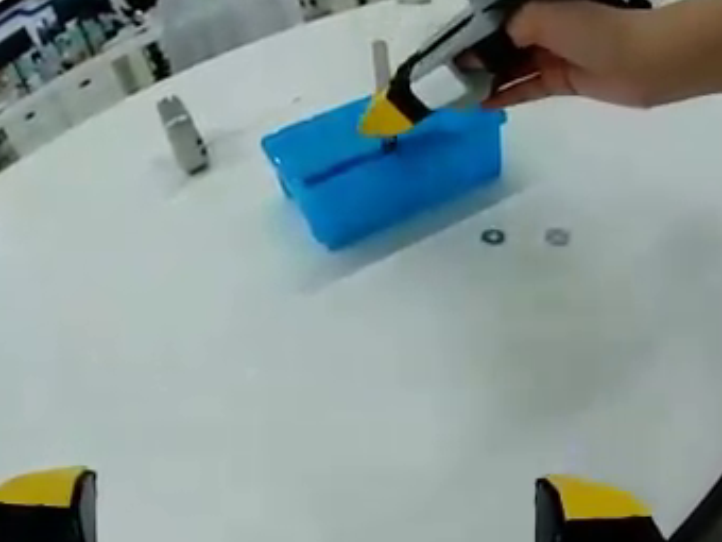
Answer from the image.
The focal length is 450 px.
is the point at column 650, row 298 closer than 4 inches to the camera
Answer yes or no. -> no
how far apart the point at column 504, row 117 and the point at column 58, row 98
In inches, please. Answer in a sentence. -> Measured in 3D, the distance from the point at column 504, row 117 to the point at column 58, row 98 is 98.0 inches.
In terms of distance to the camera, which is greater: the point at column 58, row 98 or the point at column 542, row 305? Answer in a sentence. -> Between the point at column 58, row 98 and the point at column 542, row 305, the one lying at greater depth is the point at column 58, row 98.
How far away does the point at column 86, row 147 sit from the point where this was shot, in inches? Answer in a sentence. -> The range from the camera to the point at column 86, row 147 is 27.4 inches.
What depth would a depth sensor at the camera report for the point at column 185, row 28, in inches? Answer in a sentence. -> From the lens, the point at column 185, row 28 is about 51.8 inches away.
